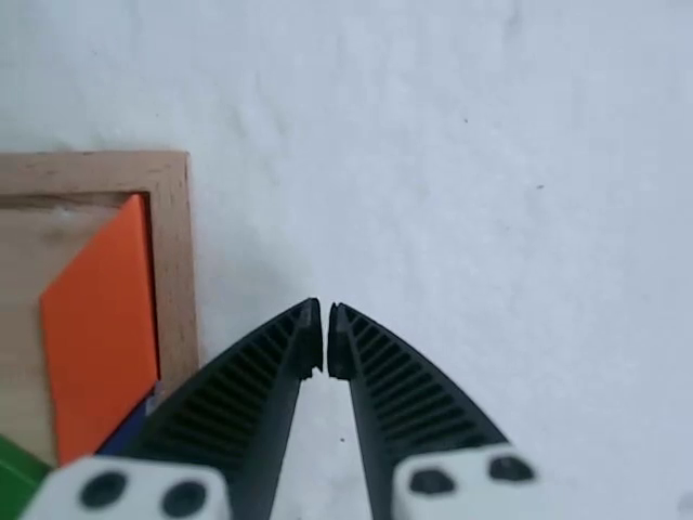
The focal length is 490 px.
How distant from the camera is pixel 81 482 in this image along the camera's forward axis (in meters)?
0.070

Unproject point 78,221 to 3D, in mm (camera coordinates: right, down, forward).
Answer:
(-70, -10, 122)

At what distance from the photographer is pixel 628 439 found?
15.6 cm

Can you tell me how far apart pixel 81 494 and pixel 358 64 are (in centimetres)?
11.4

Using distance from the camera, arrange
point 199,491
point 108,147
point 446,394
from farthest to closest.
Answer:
1. point 108,147
2. point 446,394
3. point 199,491

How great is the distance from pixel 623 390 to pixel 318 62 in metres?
0.135

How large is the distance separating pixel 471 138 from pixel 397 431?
8.8cm

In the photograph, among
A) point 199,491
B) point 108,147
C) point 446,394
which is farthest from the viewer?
point 108,147

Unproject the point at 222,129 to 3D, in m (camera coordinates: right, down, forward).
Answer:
(-0.036, -0.034, 0.128)

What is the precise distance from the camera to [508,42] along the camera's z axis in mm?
139

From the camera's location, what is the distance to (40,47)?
12.0 centimetres

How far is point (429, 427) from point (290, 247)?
66 mm

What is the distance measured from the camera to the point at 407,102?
0.445 feet

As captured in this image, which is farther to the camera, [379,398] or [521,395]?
[521,395]

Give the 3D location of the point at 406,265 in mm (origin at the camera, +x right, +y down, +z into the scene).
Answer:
(14, 2, 139)

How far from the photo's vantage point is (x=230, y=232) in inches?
5.15

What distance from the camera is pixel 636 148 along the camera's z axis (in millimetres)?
148

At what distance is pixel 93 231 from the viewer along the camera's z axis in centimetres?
12.3

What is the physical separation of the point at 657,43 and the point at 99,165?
6.30 inches

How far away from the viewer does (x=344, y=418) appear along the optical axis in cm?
14.0

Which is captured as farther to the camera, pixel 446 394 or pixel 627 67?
pixel 627 67

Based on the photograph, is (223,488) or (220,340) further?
(220,340)
